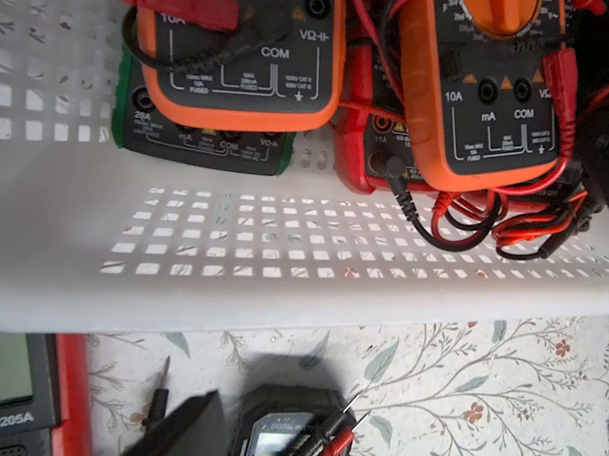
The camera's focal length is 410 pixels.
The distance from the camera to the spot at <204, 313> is 6.0 inches.
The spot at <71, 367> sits 9.1 inches from the camera.
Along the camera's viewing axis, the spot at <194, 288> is 6.1 inches out.
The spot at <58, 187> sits 7.3 inches from the camera.
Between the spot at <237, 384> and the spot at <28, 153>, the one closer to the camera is the spot at <28, 153>.
